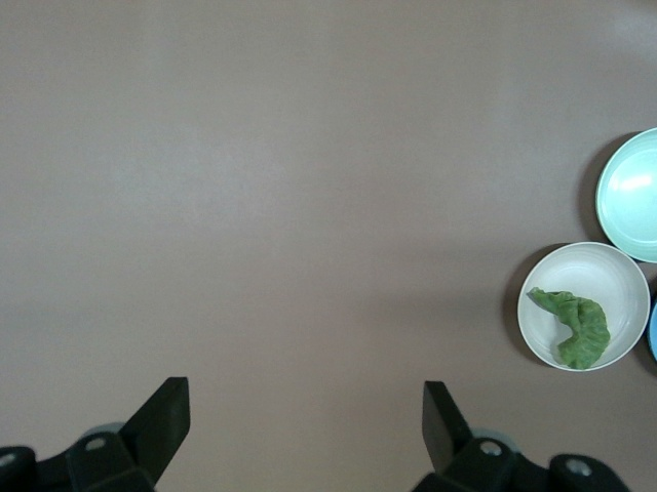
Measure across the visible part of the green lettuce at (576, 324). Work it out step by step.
Physical span ≈ 11.9 cm
Edge pixels: (560, 292), (595, 361)
Span in the image = sqrt((595 - 560)^2 + (361 - 292)^2) = 77 px
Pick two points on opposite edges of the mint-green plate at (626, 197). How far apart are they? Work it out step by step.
Physical span ≈ 16.2 cm
Edge pixels: (626, 142), (626, 253)
Span in the image = 253 - 142 = 111 px
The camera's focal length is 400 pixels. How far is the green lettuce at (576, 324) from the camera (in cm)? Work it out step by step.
Distance from the camera = focal length * physical span / span in the image = 400 * 11.9 / 77 = 61.8 cm
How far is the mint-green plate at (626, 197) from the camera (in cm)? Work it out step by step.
Distance from the camera = focal length * physical span / span in the image = 400 * 16.2 / 111 = 58.4 cm
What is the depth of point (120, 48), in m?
0.577
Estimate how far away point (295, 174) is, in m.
0.596
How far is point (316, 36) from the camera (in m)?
0.576
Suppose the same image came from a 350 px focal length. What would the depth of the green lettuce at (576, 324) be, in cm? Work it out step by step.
Distance from the camera = focal length * physical span / span in the image = 350 * 11.9 / 77 = 54.1 cm
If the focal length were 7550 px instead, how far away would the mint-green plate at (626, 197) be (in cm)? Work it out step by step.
Distance from the camera = focal length * physical span / span in the image = 7550 * 16.2 / 111 = 1101.9 cm
